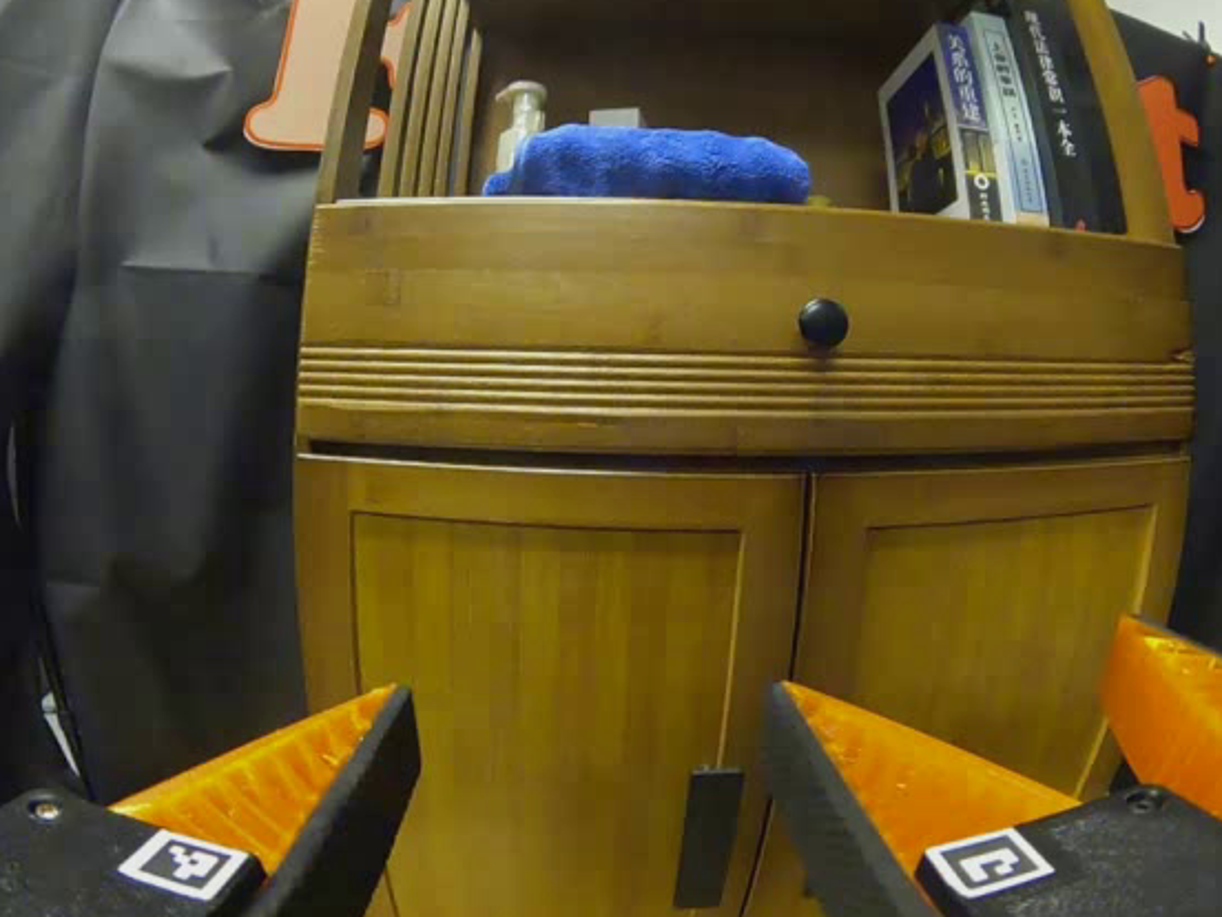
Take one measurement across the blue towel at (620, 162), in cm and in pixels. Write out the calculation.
True size ≈ 16.7 cm
Opposite edges: (517, 160), (807, 166)
Size in pixels = sqrt((807 - 517)^2 + (166 - 160)^2) = 290 px
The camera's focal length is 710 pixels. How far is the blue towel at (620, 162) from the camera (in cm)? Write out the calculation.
Distance from the camera = focal length * true size / size in pixels = 710 * 16.7 / 290 = 40.9 cm
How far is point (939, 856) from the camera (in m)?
0.062
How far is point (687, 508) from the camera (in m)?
0.336
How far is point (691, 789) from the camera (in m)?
0.314
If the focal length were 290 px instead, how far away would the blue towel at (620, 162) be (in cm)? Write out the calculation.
Distance from the camera = focal length * true size / size in pixels = 290 * 16.7 / 290 = 16.7 cm
